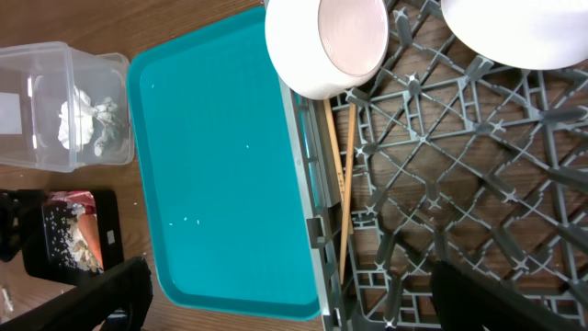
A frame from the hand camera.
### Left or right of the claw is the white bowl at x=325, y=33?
right

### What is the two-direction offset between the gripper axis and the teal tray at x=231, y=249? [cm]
left by 9.0; down by 22.9

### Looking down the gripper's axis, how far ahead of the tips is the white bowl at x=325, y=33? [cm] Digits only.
18.2

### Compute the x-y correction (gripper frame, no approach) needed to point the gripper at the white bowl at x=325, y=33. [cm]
right by 2.6; up by 6.7

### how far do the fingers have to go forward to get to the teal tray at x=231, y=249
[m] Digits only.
0.278

